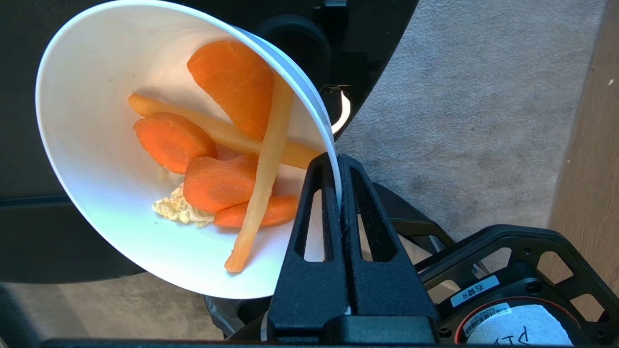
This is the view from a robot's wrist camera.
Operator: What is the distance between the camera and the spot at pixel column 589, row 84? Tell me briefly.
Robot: The spot at pixel column 589, row 84 has a depth from the camera of 64.2 centimeters.
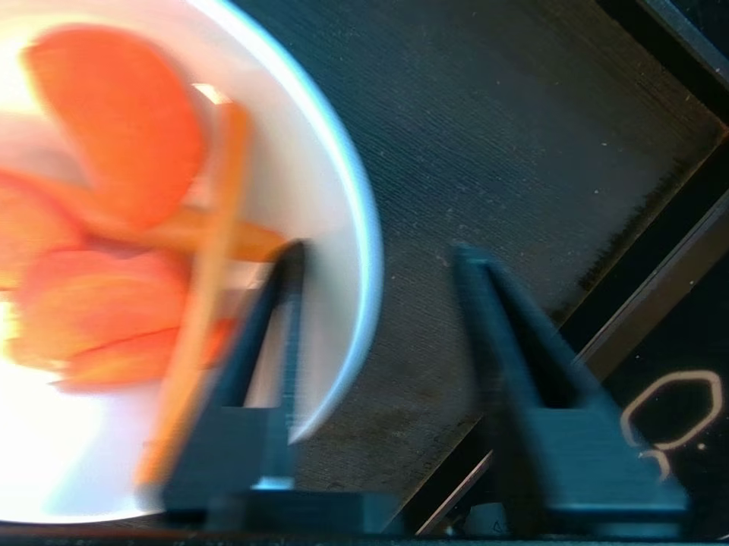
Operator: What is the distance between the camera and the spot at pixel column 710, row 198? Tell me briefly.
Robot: The spot at pixel column 710, row 198 has a depth from the camera of 14.9 centimeters.
